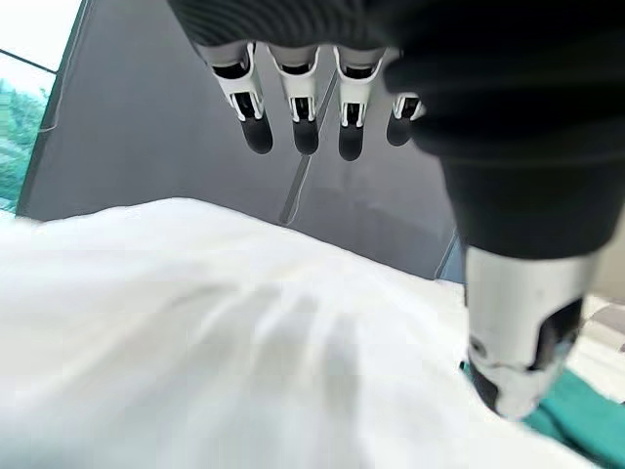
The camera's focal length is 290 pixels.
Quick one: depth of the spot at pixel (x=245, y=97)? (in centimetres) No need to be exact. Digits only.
14

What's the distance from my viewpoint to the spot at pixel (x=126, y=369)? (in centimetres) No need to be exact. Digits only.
19

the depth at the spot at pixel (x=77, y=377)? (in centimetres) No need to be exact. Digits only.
17

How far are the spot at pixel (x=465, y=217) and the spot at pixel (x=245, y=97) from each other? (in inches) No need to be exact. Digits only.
5

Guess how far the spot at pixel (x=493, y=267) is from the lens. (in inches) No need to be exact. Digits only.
3

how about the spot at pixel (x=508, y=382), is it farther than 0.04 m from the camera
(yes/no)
yes

